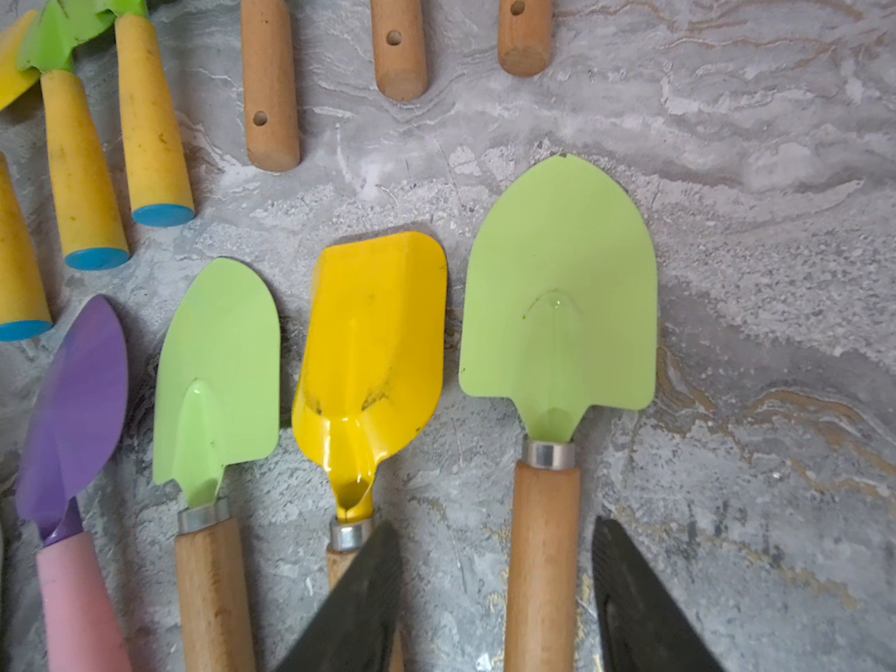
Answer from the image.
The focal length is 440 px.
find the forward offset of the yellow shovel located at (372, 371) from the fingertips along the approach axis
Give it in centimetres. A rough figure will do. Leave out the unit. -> 7
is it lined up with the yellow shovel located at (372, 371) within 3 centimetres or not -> No
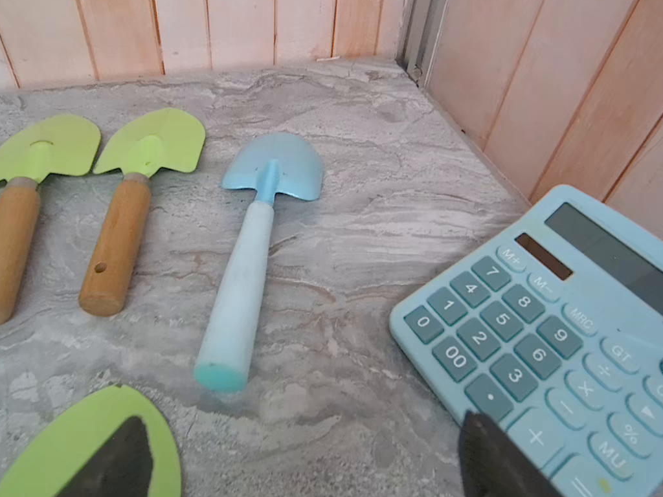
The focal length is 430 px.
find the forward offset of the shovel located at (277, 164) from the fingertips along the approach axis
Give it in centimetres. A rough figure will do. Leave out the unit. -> 22
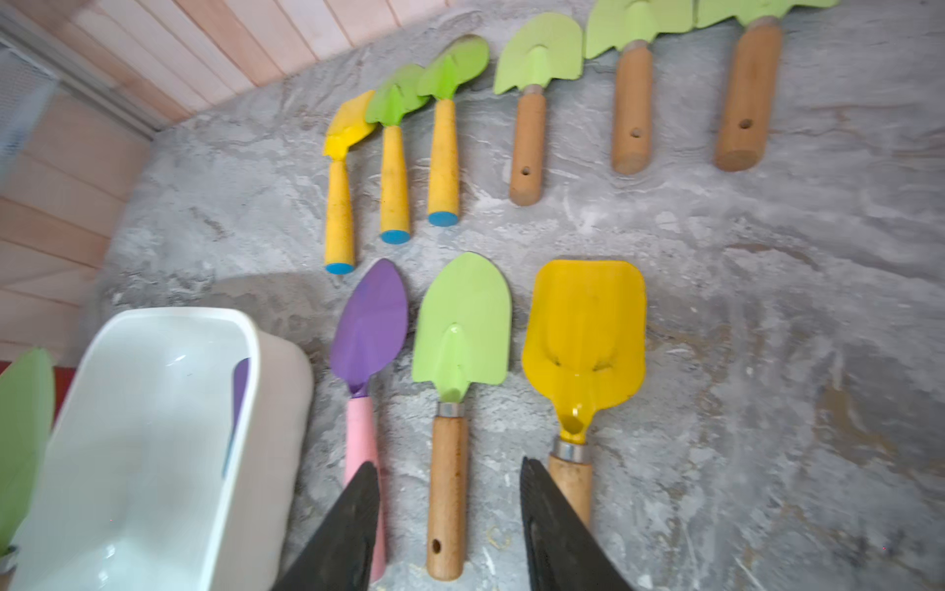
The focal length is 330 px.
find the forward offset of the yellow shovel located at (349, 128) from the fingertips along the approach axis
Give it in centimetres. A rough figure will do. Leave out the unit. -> 29
